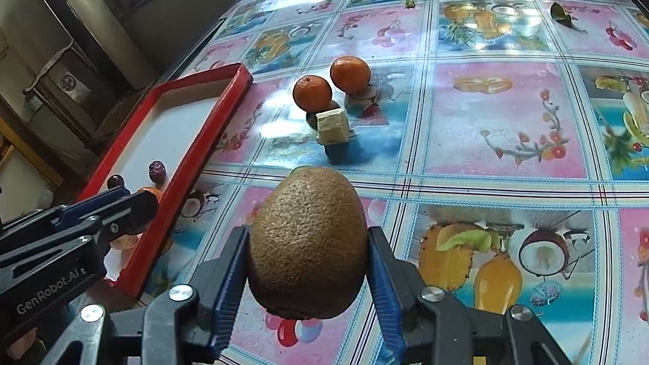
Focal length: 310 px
Q1. Could you tell me whether the kiwi located at [307, 270] would fit into a gap 2 cm wide? (yes/no)
A1. no

Q2. hey which is further back, the kiwi located at [307, 270] or the small orange located at [348, 70]
A2. the small orange

Q3. the small orange located at [348, 70], width
Roughly is fine.
A3. about 4 cm

